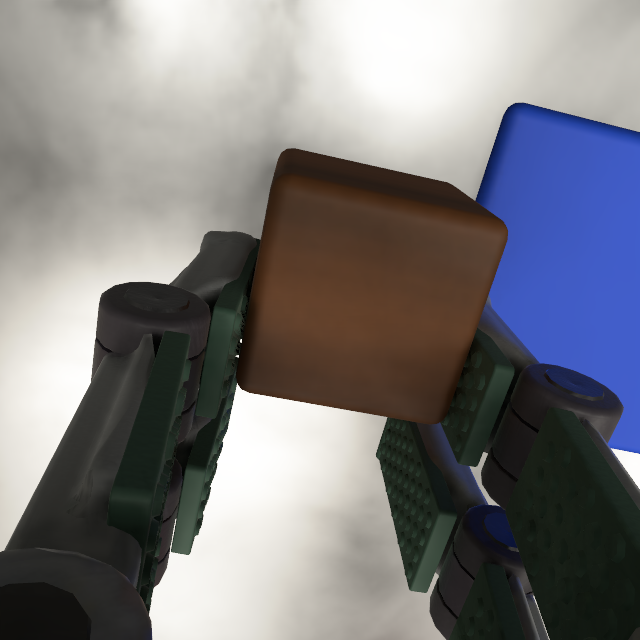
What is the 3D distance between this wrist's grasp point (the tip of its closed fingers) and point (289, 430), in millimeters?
77

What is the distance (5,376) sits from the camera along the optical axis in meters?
0.19

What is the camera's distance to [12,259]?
17.6cm

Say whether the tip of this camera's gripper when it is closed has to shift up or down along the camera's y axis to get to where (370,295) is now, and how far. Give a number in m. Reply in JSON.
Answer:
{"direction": "up", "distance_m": 0.019}

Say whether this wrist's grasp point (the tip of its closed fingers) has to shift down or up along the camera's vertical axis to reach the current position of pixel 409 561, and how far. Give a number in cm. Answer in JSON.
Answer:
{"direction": "down", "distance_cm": 3.3}

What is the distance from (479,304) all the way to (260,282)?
0.122 ft

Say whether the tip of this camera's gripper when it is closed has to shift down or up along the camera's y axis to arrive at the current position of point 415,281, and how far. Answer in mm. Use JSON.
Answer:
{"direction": "up", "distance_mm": 22}

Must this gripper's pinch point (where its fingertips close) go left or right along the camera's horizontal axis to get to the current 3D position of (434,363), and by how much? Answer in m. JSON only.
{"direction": "right", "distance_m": 0.019}

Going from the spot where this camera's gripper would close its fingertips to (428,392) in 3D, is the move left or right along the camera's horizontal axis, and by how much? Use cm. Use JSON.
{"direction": "right", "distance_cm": 1.8}

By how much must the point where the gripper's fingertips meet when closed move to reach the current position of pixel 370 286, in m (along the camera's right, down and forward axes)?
(0.007, -0.021, -0.030)

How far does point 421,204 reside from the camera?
0.310 ft

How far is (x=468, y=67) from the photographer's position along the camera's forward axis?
0.522 ft

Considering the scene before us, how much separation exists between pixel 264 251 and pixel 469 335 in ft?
0.12

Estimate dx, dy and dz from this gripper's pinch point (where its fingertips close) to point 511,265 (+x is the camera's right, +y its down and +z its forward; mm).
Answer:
(56, -31, 48)

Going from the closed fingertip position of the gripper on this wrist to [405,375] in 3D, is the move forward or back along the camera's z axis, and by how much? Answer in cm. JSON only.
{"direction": "back", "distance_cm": 2.4}

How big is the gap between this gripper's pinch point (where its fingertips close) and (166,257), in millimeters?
76

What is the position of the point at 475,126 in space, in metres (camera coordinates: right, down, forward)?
(0.043, -0.054, 0.165)

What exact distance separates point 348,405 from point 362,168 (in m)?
0.05

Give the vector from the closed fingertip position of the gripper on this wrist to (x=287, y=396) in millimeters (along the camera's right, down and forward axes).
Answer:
(-7, -1, -23)

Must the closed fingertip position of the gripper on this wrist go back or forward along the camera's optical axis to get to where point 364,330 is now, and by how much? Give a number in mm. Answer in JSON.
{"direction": "back", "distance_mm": 27}
